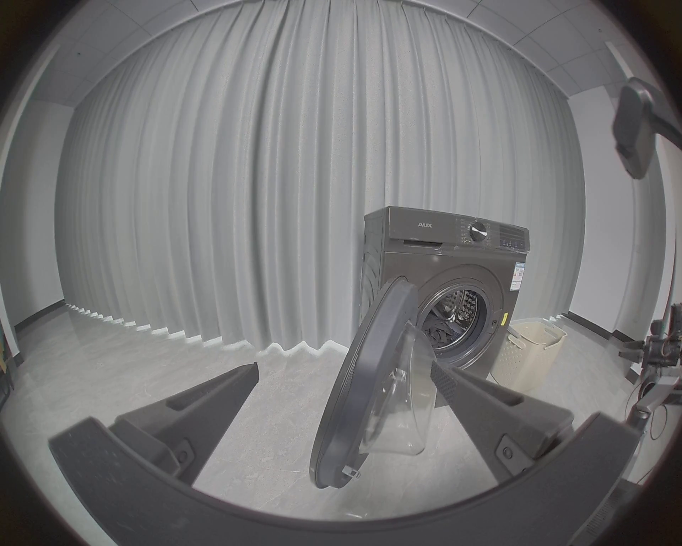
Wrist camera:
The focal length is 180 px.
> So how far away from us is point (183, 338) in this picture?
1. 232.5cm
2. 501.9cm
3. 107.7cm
3. 107.7cm
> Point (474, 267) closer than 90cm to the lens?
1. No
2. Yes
2. Yes
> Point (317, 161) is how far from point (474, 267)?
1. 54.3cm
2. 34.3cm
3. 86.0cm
3. 86.0cm
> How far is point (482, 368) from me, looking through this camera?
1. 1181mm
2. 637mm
2. 637mm
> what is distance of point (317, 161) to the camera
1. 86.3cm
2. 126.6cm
1. 86.3cm
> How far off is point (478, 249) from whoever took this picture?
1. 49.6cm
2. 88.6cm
1. 49.6cm
